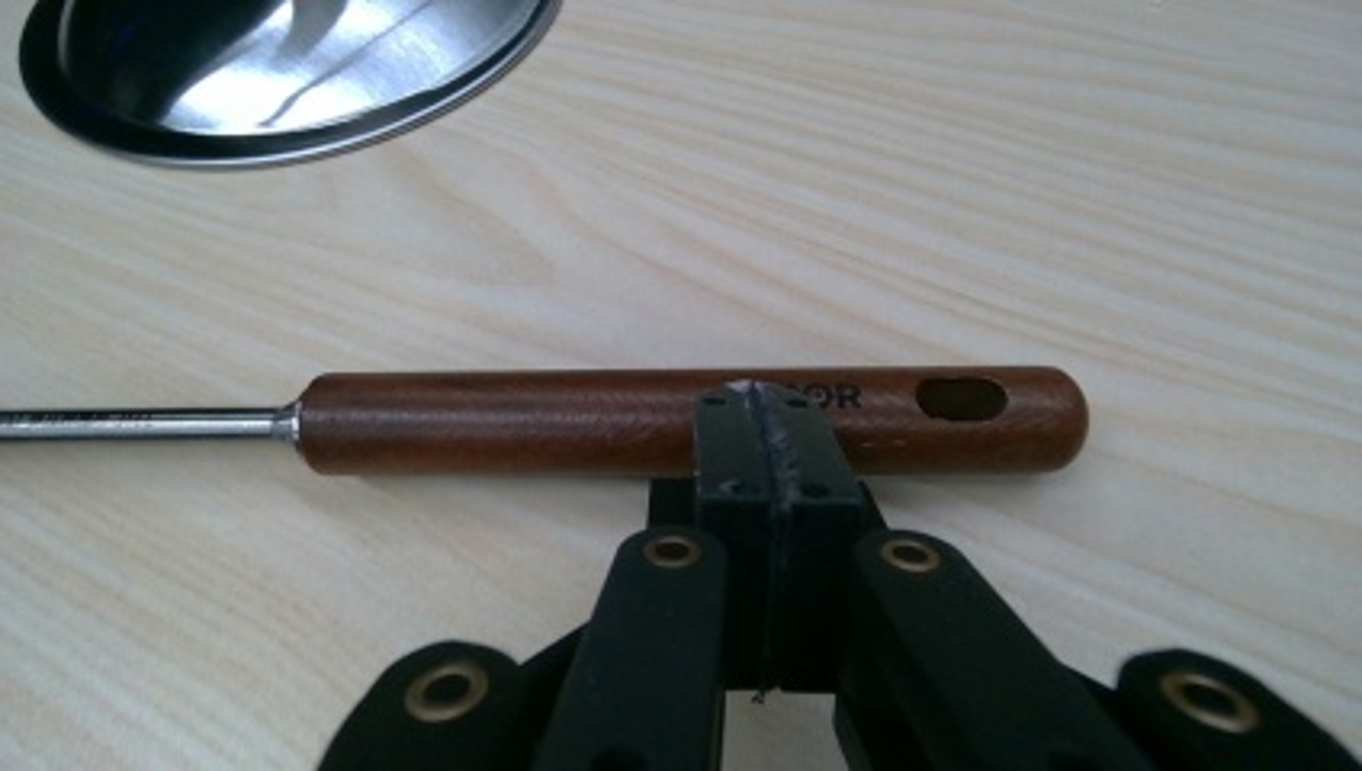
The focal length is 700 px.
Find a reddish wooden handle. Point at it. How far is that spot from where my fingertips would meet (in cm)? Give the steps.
Where the fingertips would meet: pixel (735, 425), depth ≈ 11.2 cm
Reddish wooden handle: pixel (929, 419), depth ≈ 10.4 cm
Ahead = object depth - fingertip depth = 10.4 - 11.2 = -0.8 cm
Right of the fingertips ≈ 2.9 cm
Down from the fingertips ≈ -0.1 cm
Total distance = √(ahead² + right² + down²) = √((-0.8)² + 2.9² + (-0.1)²) = 3.0 cm
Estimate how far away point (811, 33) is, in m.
0.183
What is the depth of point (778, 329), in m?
0.137
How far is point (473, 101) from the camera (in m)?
0.175
